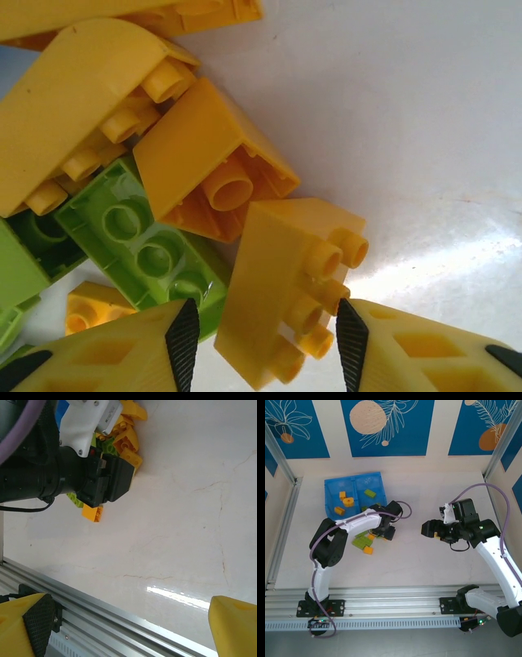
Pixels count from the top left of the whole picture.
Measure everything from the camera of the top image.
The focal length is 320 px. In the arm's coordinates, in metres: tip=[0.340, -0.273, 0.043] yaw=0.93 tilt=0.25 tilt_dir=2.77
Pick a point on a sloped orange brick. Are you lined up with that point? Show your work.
Sloped orange brick: at (207, 163)
Where the gripper would land: (266, 315)
Gap right in the picture ≈ -0.013 m
Gap up in the picture ≈ 0.045 m
Picture right, in the arm's axes = (cos(yaw), sin(yaw)) = (cos(0.93), sin(0.93)) = (0.598, 0.802)
Picture up, in the arm's axes = (-sin(yaw), cos(yaw)) = (-0.802, 0.598)
Move = gap right × picture right + gap up × picture up = -0.013 × (0.598, 0.802) + 0.045 × (-0.802, 0.598) = (-0.044, 0.016) m
Target = tip + move = (0.340, -0.273) + (-0.044, 0.016) = (0.296, -0.257) m
Distance to move = √((-0.044)² + 0.016²) = 0.047 m
Lined up (within 0.02 m)? 0.047 ≥ 0.02, so no
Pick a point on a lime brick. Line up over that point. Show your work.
Lime brick: at (143, 244)
Where the gripper would land: (266, 315)
Gap right in the picture ≈ -0.040 m
Gap up in the picture ≈ 0.018 m
Picture right, in the arm's axes = (cos(yaw), sin(yaw)) = (cos(0.93), sin(0.93)) = (0.598, 0.802)
Picture up, in the arm's axes = (-sin(yaw), cos(yaw)) = (-0.802, 0.598)
Move = gap right × picture right + gap up × picture up = -0.040 × (0.598, 0.802) + 0.018 × (-0.802, 0.598) = (-0.038, -0.021) m
Target = tip + move = (0.340, -0.273) + (-0.038, -0.021) = (0.302, -0.294) m
Distance to move = √((-0.038)² + (-0.021)²) = 0.043 m
Lined up before moving (within 0.02 m)? 0.043 ≥ 0.02, so no
